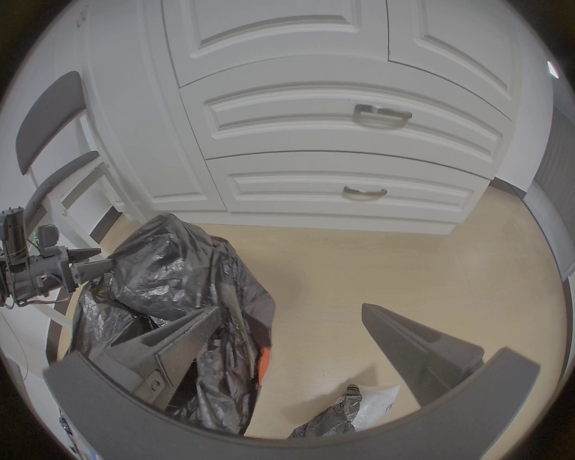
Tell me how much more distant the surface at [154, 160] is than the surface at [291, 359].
81 mm.
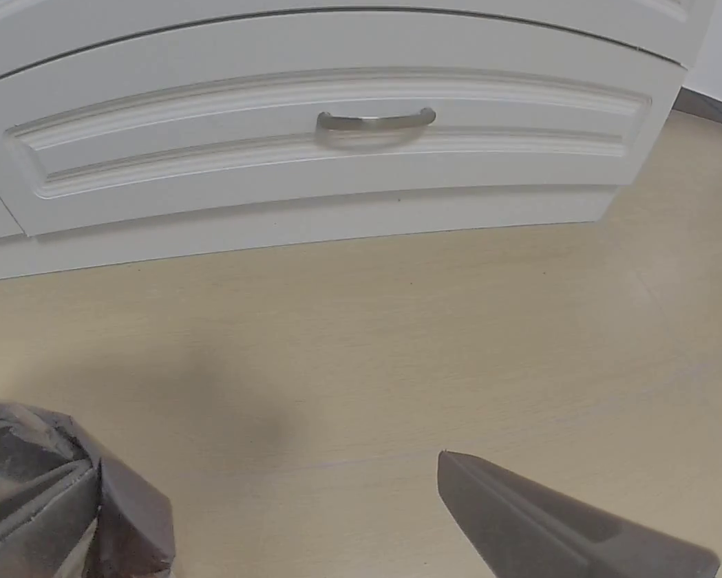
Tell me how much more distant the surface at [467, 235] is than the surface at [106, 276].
107 mm.
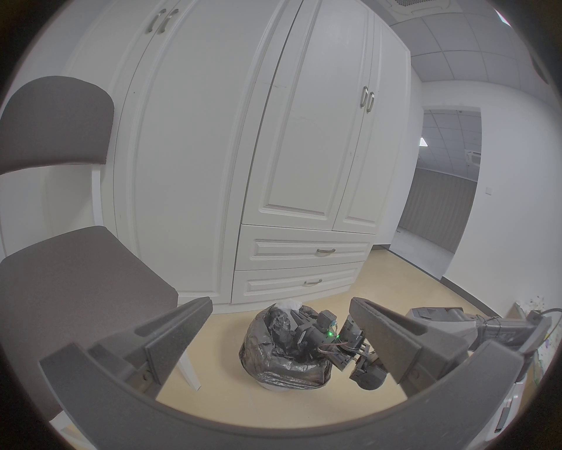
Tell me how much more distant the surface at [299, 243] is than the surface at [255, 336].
276 mm.
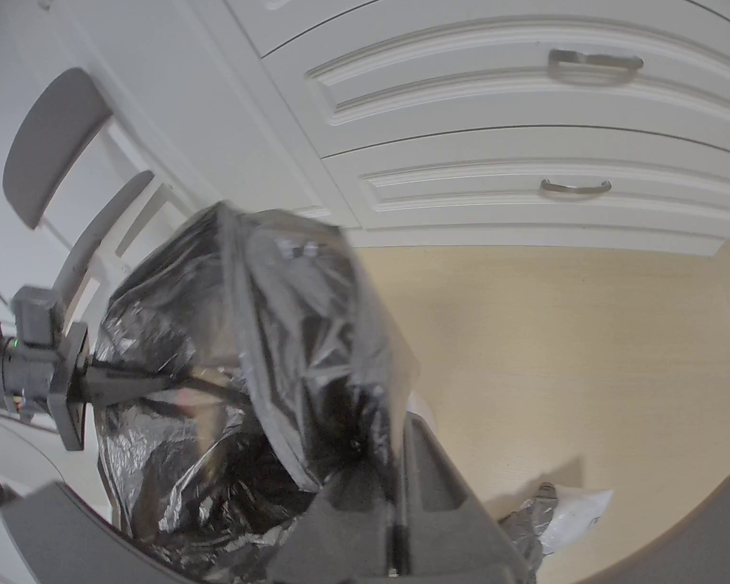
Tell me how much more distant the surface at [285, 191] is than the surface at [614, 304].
185 mm.
